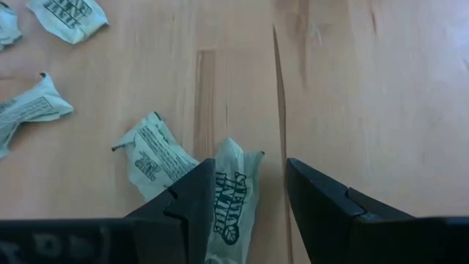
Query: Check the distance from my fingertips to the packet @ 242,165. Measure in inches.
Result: Around 0.3 inches
